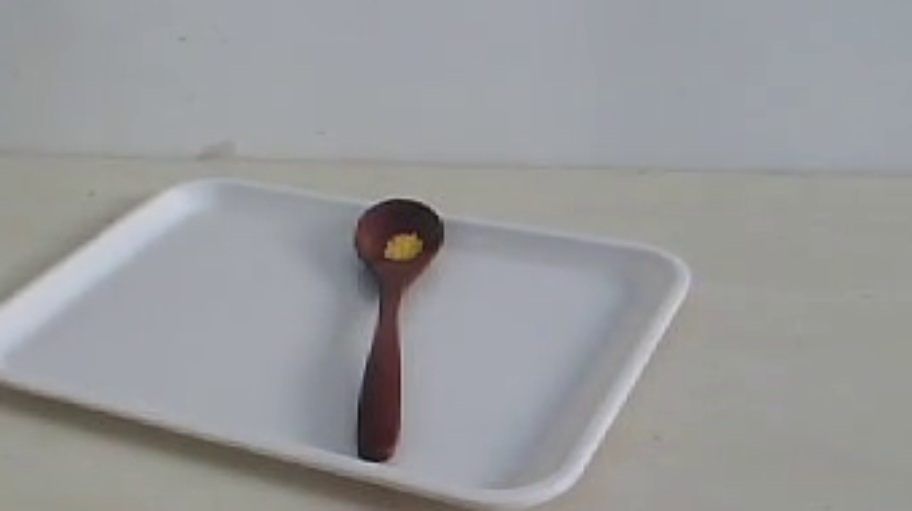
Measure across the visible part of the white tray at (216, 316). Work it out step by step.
Real size ≈ 26.0 cm
Opposite edges: (20, 290), (631, 388)
Size in the image = √((631 - 20)² + (388 - 290)²) = 619 px
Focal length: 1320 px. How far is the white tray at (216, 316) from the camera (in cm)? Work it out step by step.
Depth = focal length × real size / size in the image = 1320 × 26.0 / 619 = 55.4 cm
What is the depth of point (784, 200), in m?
0.625
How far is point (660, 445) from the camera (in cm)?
46.8
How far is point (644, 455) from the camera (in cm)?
46.2
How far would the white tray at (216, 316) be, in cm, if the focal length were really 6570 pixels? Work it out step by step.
Depth = focal length × real size / size in the image = 6570 × 26.0 / 619 = 276.0 cm
